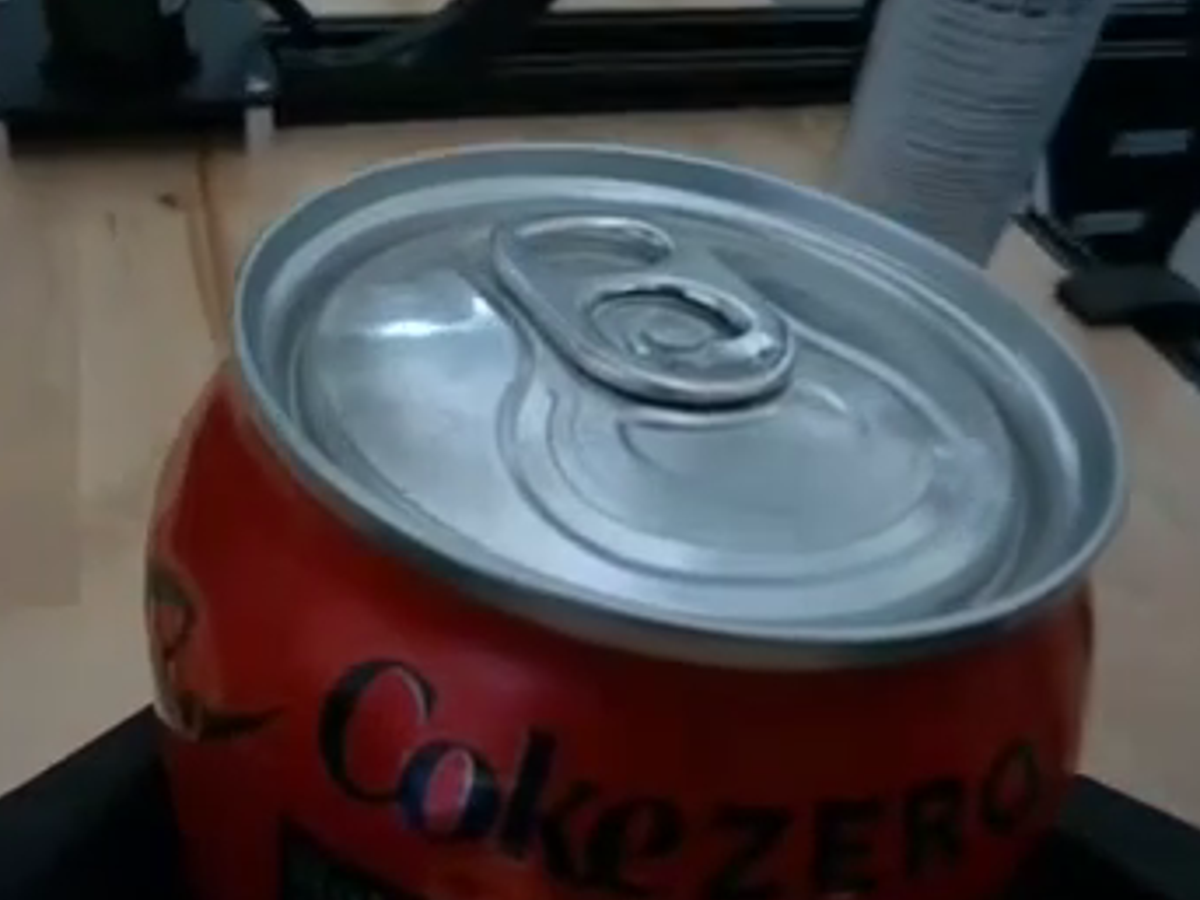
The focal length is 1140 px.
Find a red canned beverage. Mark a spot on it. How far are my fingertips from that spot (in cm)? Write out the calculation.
Where the fingertips would meet: pixel (570, 772), depth ≈ 11.0 cm
Red canned beverage: pixel (641, 509), depth ≈ 6.2 cm
Forward = object depth - fingertip depth = 6.2 - 11.0 = -4.8 cm
Right of the fingertips ≈ 0.0 cm
Down from the fingertips ≈ -2.3 cm
Straight-line distance = √(forward² + right² + down²) = √((-4.8)² + 0.0² + (-2.3)²) = 5.3 cm
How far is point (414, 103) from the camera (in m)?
0.497
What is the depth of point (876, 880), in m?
0.064
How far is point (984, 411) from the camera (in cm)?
7.2
